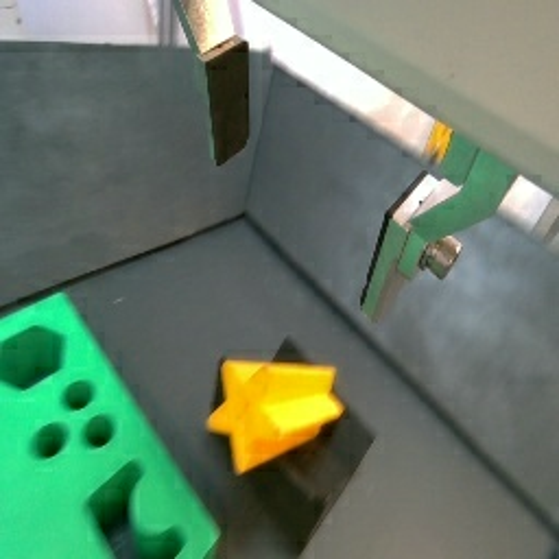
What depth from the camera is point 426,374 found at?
422 mm

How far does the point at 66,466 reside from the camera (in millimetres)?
236

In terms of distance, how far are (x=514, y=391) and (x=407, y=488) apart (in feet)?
0.524

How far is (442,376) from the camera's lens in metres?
0.416

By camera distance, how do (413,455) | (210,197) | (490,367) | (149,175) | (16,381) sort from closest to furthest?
(16,381)
(413,455)
(490,367)
(149,175)
(210,197)

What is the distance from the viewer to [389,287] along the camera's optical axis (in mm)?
123

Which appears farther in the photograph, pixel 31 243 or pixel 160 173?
pixel 160 173

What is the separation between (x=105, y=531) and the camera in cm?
25.5

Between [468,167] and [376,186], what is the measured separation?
429 millimetres

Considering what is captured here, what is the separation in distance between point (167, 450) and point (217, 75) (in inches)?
10.35

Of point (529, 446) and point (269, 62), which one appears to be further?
point (269, 62)

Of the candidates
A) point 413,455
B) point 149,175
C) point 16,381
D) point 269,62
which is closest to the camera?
point 16,381

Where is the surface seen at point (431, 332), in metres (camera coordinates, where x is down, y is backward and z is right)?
(0.049, -0.431, 0.201)

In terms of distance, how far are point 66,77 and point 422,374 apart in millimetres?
510

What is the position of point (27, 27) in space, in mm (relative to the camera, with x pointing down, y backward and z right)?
(-423, -750, -543)

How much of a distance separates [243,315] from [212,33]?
33.0 centimetres

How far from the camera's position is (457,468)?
0.372 metres

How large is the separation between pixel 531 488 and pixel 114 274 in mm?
511

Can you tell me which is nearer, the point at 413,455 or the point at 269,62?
the point at 413,455

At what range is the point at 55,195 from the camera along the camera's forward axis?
15.33 inches

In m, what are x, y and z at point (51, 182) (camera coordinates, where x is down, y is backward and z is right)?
(-0.086, -0.388, -0.254)

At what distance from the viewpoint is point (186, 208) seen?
0.499 meters

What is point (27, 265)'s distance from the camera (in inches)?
14.52
